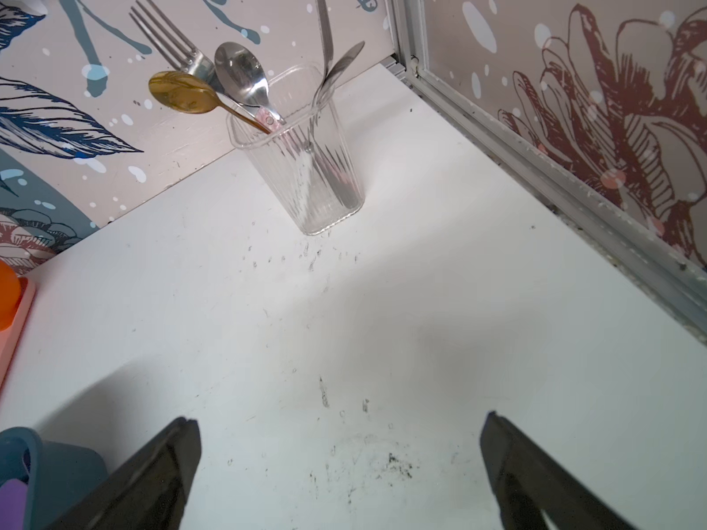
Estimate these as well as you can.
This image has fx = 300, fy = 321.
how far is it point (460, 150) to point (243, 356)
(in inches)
Approximately 11.1 in.
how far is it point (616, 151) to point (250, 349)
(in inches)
Approximately 14.1 in.
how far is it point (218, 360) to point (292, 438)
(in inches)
Approximately 3.9 in.
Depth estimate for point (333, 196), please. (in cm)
Close to 28.8 cm.
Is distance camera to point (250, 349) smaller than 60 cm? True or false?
True.
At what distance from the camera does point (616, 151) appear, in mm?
Depth: 270 mm.
